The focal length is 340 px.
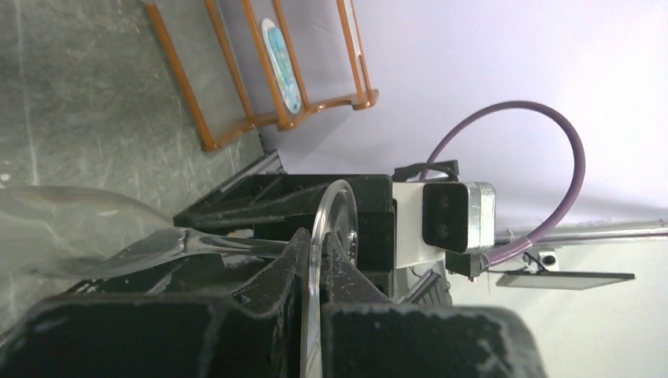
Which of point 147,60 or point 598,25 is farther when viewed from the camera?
point 598,25

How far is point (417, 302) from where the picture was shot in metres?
0.751

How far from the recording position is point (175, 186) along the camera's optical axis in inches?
21.42

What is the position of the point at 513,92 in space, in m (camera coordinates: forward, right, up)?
(0.703, 0.376, 0.206)

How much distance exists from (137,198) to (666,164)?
0.982 meters

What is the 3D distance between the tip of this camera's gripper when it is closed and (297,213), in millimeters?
42

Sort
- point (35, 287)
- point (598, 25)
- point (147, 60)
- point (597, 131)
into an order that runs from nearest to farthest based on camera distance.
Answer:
point (35, 287) → point (147, 60) → point (598, 25) → point (597, 131)

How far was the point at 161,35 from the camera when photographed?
1.758 ft

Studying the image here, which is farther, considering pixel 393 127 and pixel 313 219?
pixel 393 127

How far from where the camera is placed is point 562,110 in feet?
2.277

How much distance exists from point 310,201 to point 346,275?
106mm

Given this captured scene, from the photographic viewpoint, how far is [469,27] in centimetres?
67.8

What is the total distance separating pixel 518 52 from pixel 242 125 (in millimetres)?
580

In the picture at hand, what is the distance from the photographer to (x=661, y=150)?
681 millimetres

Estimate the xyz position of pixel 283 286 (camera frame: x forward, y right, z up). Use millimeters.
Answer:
(82, -12, -23)

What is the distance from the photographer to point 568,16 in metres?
0.633

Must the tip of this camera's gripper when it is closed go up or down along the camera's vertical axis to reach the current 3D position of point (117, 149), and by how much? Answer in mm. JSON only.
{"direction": "up", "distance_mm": 74}

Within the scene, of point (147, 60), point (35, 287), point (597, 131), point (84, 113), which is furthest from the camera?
point (597, 131)

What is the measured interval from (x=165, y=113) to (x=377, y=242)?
469 millimetres

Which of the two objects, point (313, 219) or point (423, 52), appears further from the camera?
point (423, 52)

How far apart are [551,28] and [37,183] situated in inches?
33.34

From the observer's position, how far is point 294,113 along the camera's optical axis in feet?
2.084

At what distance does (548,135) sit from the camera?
2.342 feet

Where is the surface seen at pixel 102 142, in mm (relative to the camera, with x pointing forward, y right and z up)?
(434, -298, 62)

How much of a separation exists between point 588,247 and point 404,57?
0.614 m

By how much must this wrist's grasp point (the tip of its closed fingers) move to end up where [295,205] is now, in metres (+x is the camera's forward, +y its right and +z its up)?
(0.040, -0.015, 0.009)

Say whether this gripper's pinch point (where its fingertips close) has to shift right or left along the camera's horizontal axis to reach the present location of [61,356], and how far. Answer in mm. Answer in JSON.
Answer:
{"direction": "left", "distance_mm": 19}
